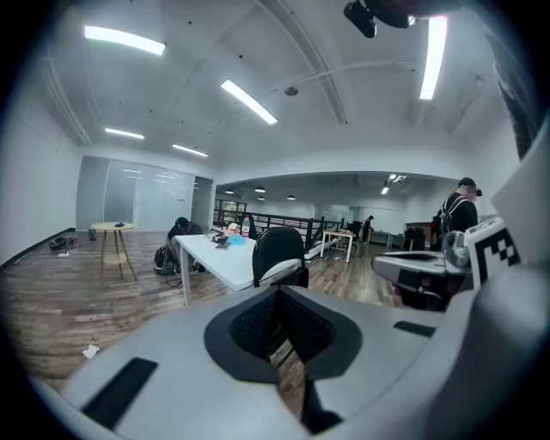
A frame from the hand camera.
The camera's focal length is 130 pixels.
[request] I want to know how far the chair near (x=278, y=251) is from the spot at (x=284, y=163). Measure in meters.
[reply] About 3.61 m, straight-line.
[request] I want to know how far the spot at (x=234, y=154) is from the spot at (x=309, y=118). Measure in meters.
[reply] About 3.54 m, straight-line.
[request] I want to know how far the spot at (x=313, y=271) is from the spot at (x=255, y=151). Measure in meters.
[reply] About 4.30 m, straight-line.
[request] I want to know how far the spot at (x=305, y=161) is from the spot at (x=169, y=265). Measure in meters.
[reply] About 3.76 m, straight-line.
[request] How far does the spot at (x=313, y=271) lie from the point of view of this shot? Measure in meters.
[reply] 2.54 m, roughly.
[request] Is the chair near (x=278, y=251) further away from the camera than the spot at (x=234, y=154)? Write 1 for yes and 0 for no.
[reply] 0
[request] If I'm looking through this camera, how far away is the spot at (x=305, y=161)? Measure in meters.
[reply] 3.30 m, roughly.
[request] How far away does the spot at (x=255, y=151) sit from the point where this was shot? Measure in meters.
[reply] 4.35 m, roughly.
